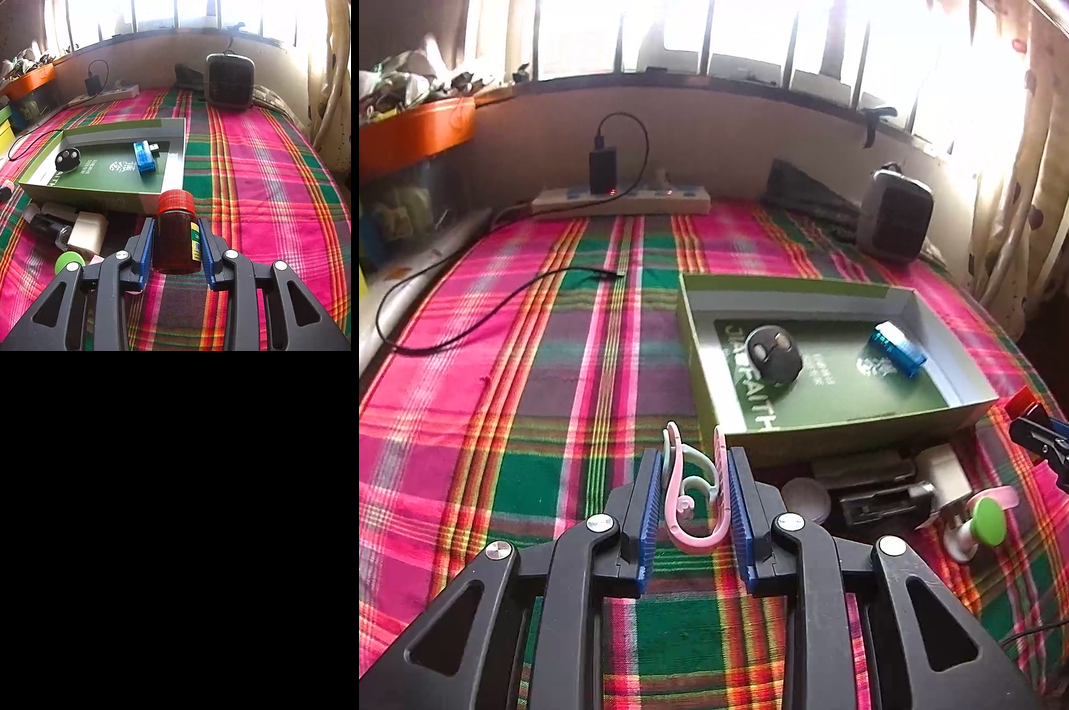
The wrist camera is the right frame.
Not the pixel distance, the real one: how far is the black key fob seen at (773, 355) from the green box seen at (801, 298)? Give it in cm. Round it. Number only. 9
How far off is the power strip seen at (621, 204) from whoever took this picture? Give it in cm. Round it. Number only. 42
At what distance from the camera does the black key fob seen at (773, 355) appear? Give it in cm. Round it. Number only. 22
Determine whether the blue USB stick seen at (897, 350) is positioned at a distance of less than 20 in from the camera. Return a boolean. true
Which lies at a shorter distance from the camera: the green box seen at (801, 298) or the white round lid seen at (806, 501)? white round lid
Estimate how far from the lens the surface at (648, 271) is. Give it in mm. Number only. 313
